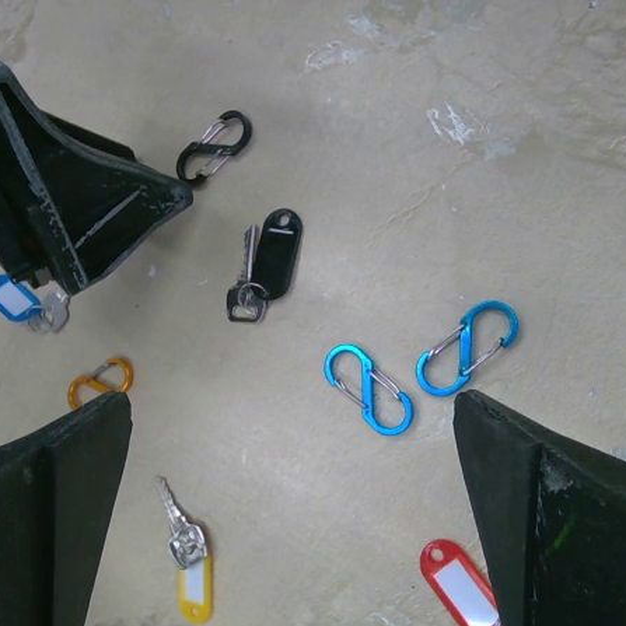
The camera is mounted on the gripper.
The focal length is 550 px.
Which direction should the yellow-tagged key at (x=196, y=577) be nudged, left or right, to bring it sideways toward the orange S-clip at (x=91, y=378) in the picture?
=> left
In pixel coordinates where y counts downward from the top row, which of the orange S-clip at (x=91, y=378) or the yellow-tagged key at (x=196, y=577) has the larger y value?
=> the yellow-tagged key
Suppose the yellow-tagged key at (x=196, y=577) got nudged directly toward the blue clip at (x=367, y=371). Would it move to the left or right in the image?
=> right
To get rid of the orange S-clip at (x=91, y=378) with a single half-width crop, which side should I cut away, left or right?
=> left
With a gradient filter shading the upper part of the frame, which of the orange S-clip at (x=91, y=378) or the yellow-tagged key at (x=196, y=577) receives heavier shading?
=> the orange S-clip
